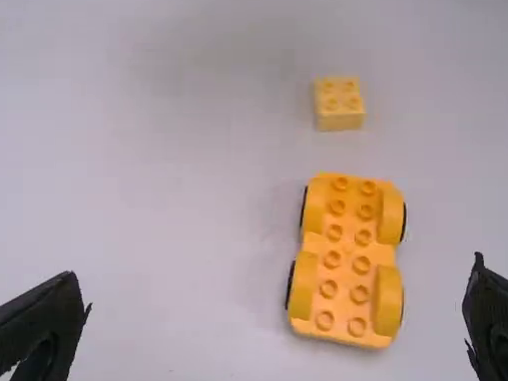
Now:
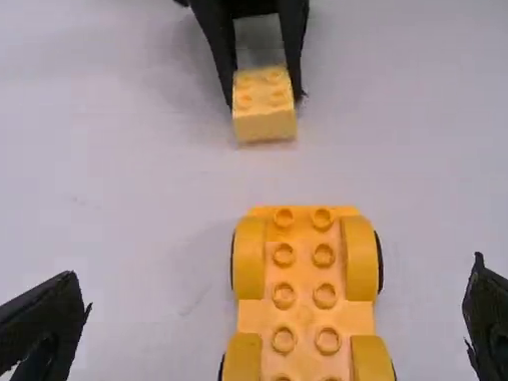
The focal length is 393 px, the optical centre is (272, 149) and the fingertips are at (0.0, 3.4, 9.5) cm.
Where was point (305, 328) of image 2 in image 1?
[347, 254]
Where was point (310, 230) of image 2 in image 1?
[358, 194]
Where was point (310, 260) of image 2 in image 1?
[355, 213]
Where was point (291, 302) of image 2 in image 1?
[339, 237]
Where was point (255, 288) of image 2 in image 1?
[316, 225]
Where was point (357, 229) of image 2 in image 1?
[391, 198]
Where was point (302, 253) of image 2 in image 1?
[350, 208]
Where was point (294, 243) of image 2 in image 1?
[346, 200]
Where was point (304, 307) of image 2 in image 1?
[348, 242]
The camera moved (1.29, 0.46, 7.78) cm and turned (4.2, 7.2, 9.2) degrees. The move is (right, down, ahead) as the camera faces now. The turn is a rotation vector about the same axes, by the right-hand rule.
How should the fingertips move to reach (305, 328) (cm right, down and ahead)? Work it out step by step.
In image 1: (347, 254)
Lens distortion: small
Corrected for the turn = (347, 254) rotated by (-4.2, -7.2, -9.2) degrees = (316, 274)
Shift in y = 274 − 328 = -54 px
Pixels from centre = 274 − 149 = 125 px
Depth = (focal length × move down − pixels from centre × move ahead) ÷ shift = (393 × 0.46 − 125 × 7.78) ÷ (-54) = (180.78 − 972.5) ÷ (-54) = -791.72 ÷ (-54) = 14.7 cm
Right of the camera = (x − centre x) × depth ÷ focal length = (305 − 272) × 14.7 ÷ 393 = 1.2 cm
Down from the camera = (y − centre y) × depth ÷ focal length = (328 − 149) × 14.7 ÷ 393 = 6.7 cm
From the fingertips = (right, down, depth) − fingertips = (1.2, 6.7, 14.7) − (0.0, 3.4, 9.5) = (1.2, 3.3, 5.2) cm
Would closing now pinch that exact spot? no
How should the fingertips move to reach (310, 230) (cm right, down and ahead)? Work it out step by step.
In image 1: (358, 194)
Lens distortion: small
Corrected for the turn = (358, 194) rotated by (-4.2, -7.2, -9.2) degrees = (316, 212)
Shift in y = 212 − 230 = -18 px
Pixels from centre = 212 − 149 = 63 px
Depth = (focal length × move down − pixels from centre × move ahead) ÷ shift = (393 × 0.46 − 63 × 7.78) ÷ (-18) = (180.78 − 490.14) ÷ (-18) = -309.36 ÷ (-18) = 17.2 cm
Right of the camera = (x − centre x) × depth ÷ focal length = (310 − 272) × 17.2 ÷ 393 = 1.7 cm
Down from the camera = (y − centre y) × depth ÷ focal length = (230 − 149) × 17.2 ÷ 393 = 3.5 cm
From the fingertips = (right, down, depth) − fingertips = (1.7, 3.5, 17.2) − (0.0, 3.4, 9.5) = (1.7, 0.1, 7.7) cm
Would closing now pinch that exact spot? no
